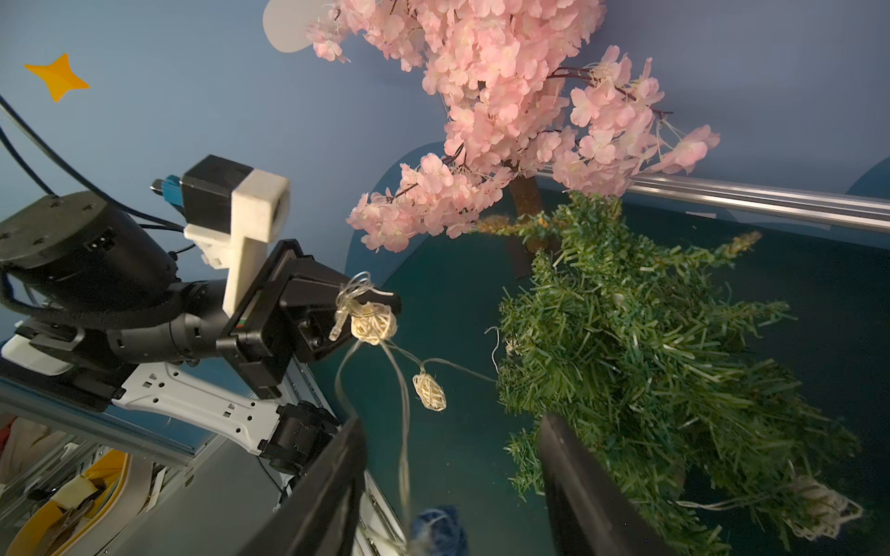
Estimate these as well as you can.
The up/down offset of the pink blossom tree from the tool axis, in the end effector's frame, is 13 centimeters up.
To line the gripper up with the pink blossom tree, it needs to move 5 centimeters to the right.
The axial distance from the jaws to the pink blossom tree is 36 centimeters.
